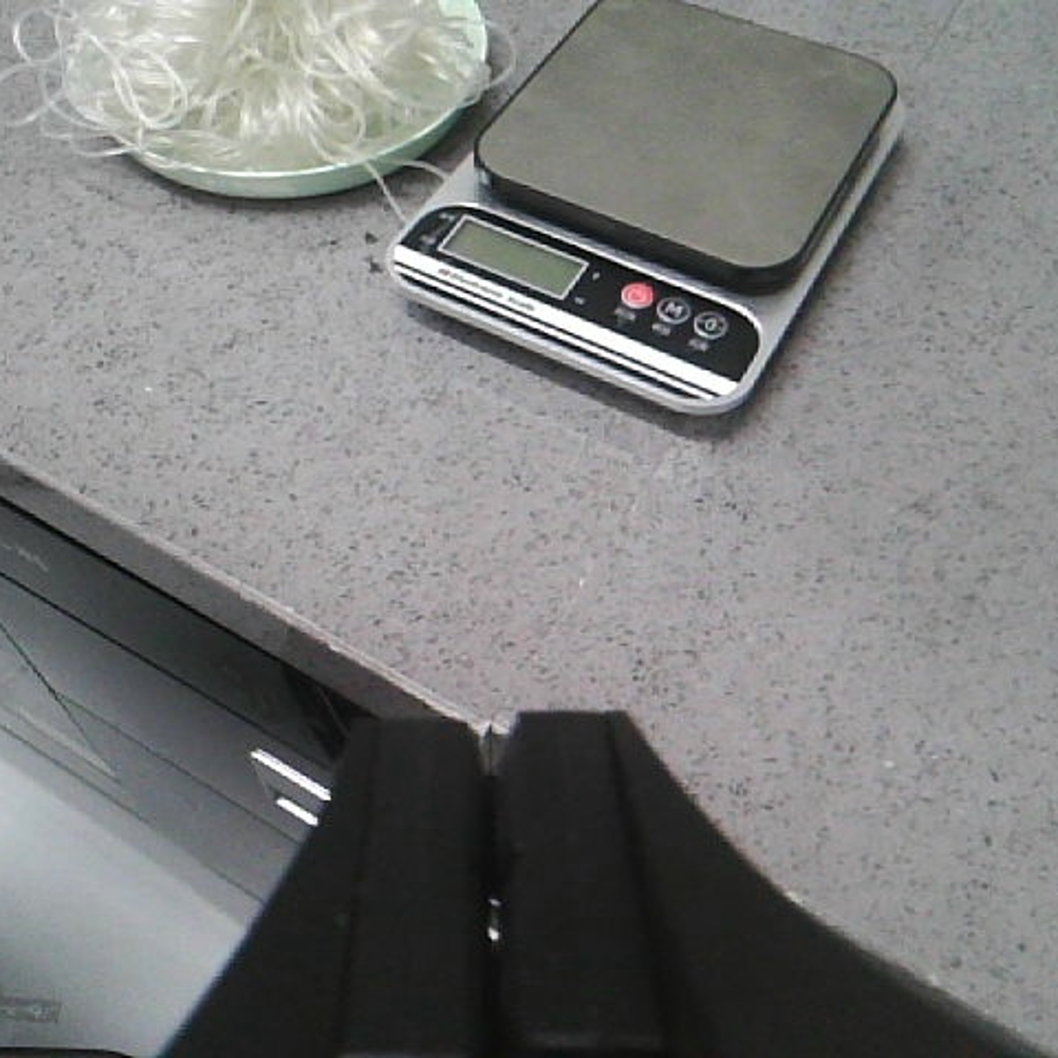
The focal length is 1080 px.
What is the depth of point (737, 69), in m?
0.452
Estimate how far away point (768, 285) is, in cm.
39.6
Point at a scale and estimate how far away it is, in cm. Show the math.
Location: (638, 225)
Edge pixels: (508, 103), (816, 279)
Apparent size = √((816 - 508)² + (279 - 103)²) = 355 px
Actual size ≈ 14.1 cm
Distance from the camera = focal length × actual size / apparent size = 1080 × 14.1 / 355 = 42.9 cm
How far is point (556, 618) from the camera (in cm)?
35.0
